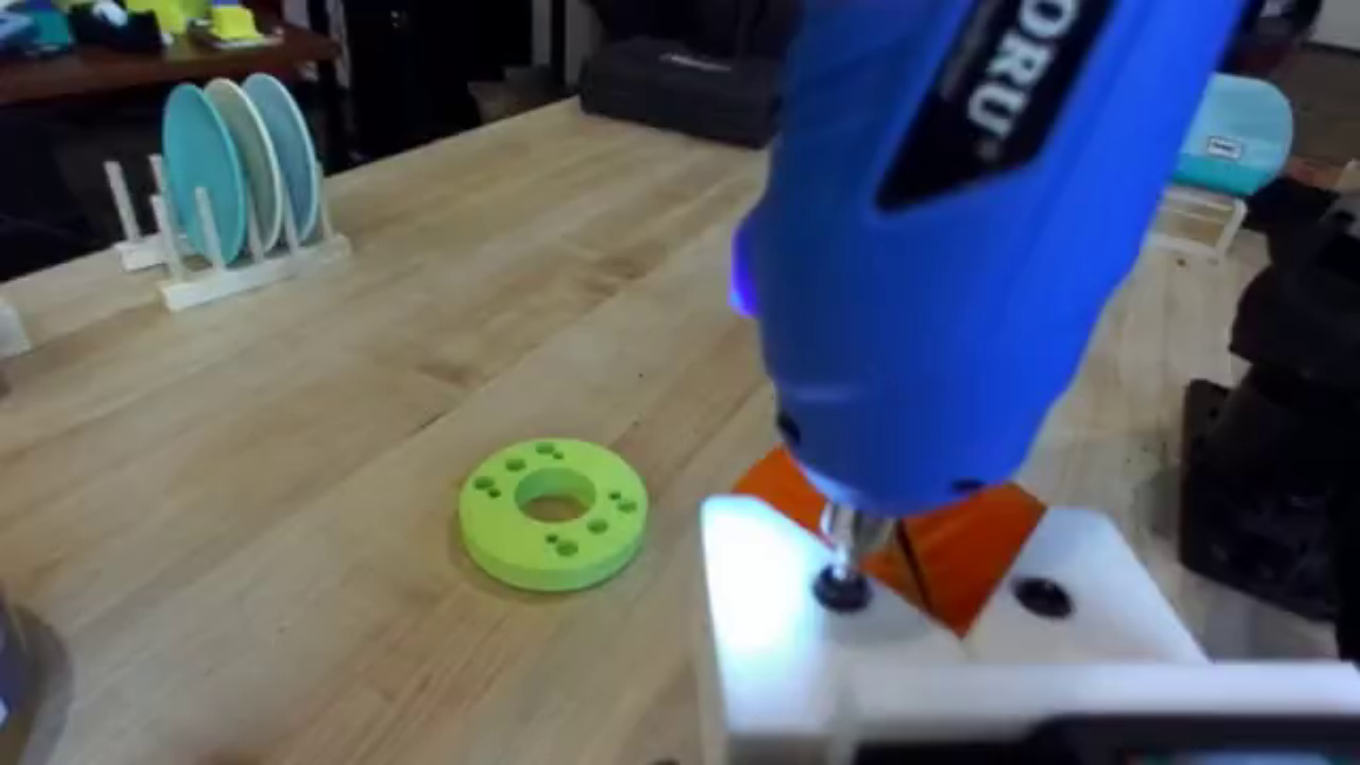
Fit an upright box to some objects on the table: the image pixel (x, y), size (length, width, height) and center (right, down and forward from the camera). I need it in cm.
1. green round disc: [515, 549]; [8.6, 8.1, 2.0]; [-6.0, 6.5, 36.9] cm

